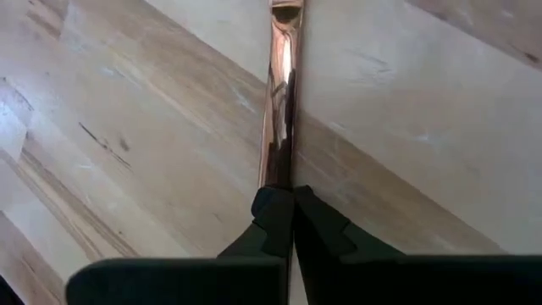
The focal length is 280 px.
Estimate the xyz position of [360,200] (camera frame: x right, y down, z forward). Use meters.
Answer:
(0.030, 0.016, 0.090)

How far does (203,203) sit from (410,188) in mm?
77

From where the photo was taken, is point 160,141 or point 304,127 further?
point 160,141

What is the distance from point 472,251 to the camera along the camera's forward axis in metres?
0.09

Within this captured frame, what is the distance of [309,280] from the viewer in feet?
0.27

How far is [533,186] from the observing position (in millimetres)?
78

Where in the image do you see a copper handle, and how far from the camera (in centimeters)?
(281, 102), 9.2 centimeters

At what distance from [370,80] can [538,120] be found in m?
0.05

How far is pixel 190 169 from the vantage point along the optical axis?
0.11 metres

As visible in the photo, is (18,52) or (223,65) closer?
(223,65)

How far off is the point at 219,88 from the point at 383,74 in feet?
0.18

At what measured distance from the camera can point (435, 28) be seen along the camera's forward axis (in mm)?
81

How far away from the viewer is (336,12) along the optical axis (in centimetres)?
8.8

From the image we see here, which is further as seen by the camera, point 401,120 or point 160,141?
point 160,141

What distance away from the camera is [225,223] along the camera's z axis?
11.1cm

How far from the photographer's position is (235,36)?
0.10 metres

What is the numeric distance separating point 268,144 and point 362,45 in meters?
0.04

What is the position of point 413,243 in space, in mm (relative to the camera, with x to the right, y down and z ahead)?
(48, 30, 91)
